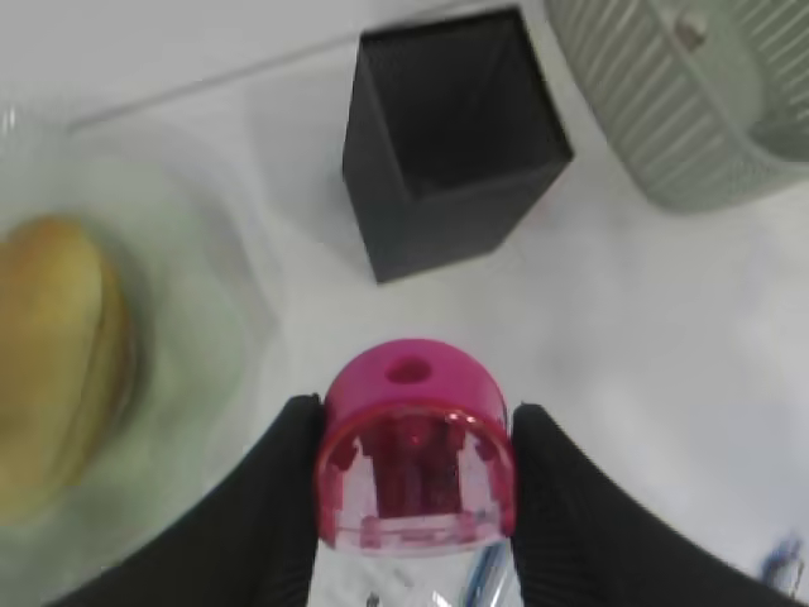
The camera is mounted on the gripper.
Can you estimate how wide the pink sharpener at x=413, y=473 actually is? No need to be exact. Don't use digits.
thirty-one millimetres

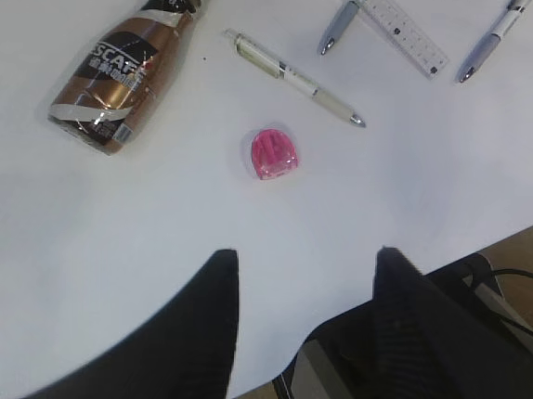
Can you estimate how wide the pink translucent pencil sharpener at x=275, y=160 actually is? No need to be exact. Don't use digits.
thirty-six millimetres

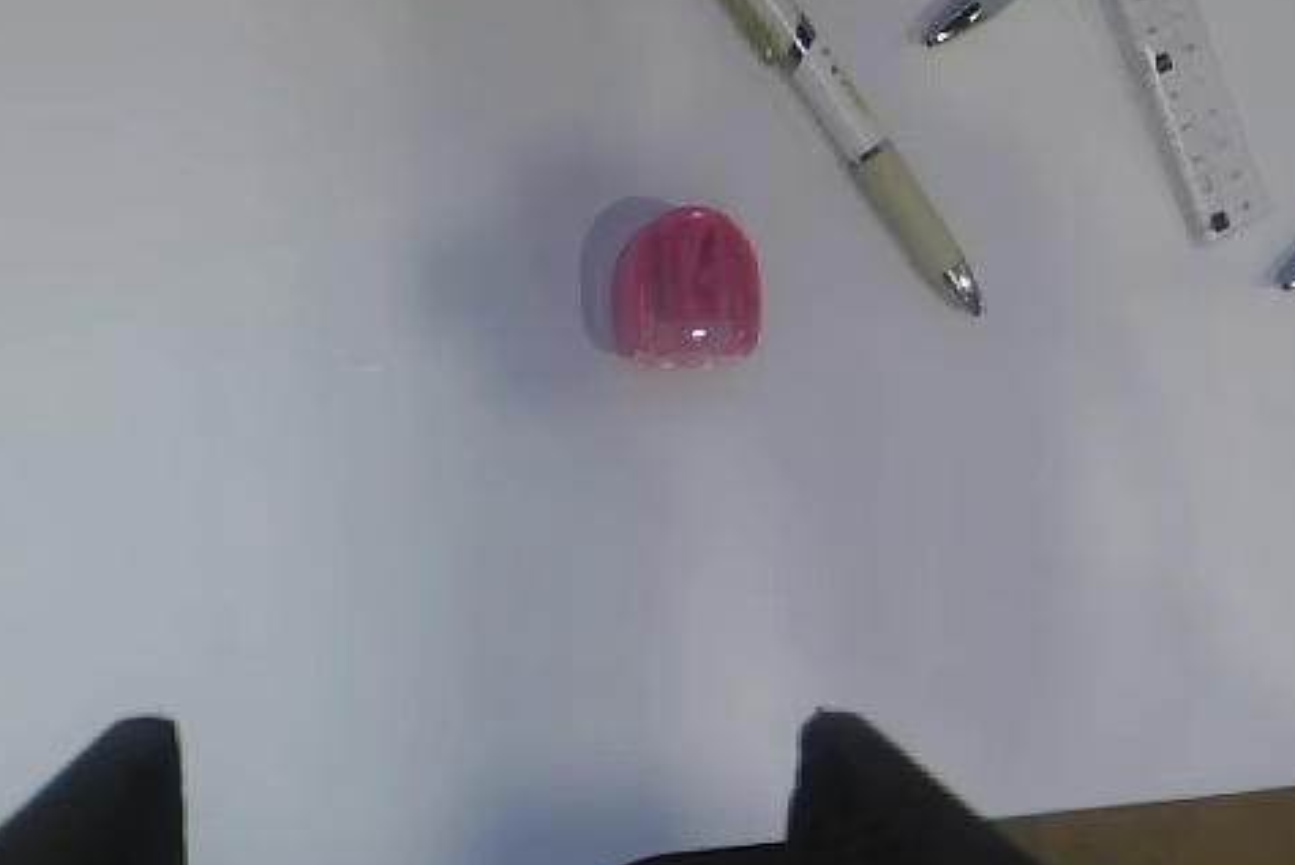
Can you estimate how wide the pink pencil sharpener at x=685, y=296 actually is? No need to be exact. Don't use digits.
thirty-eight millimetres

